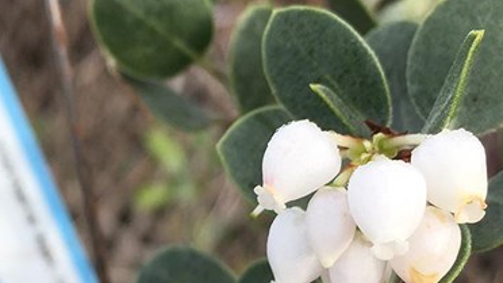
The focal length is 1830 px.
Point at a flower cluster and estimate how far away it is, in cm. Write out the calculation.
Pixel: (368, 209)
Edges: (271, 225), (487, 187)
Size in the image = sqrt((487 - 271)^2 + (225 - 187)^2) = 219 px
True size: about 3.0 cm
Depth = focal length * true size / size in the image = 1830 * 3.0 / 219 = 25.1 cm
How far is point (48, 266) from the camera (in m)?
0.38
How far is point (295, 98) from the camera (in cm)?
27.4
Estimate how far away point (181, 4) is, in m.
0.32
